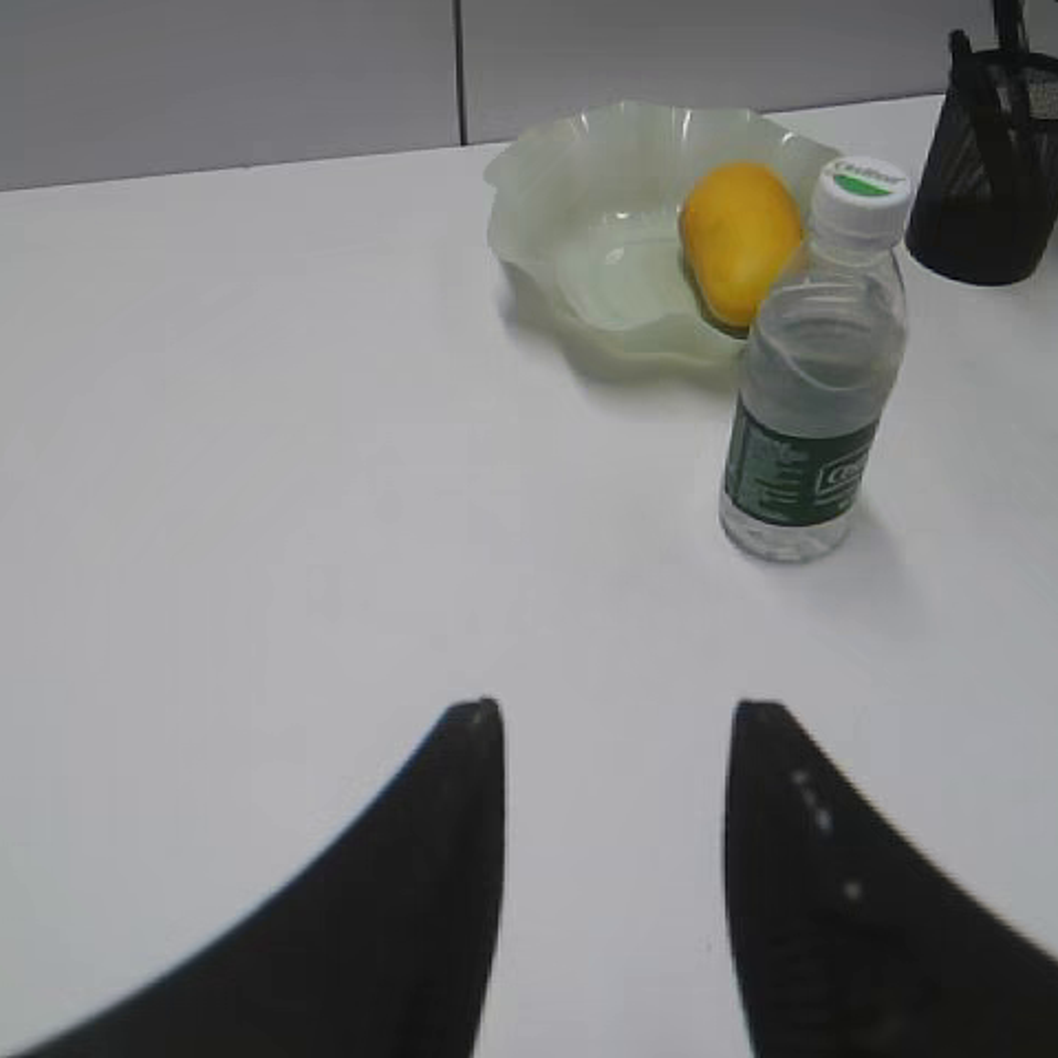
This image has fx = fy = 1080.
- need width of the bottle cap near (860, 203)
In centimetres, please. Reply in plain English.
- The breadth of the bottle cap near (860, 203) is about 3.1 centimetres.
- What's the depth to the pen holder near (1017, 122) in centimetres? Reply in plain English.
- The picture puts the pen holder near (1017, 122) at a depth of 54.9 centimetres.
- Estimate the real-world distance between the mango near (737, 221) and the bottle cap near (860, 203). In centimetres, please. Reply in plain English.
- Going straight from the mango near (737, 221) to the bottle cap near (860, 203) covers 21.0 centimetres.
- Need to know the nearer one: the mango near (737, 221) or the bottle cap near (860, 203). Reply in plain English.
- Comparing the mango near (737, 221) with the bottle cap near (860, 203), the nearer to the camera is the bottle cap.
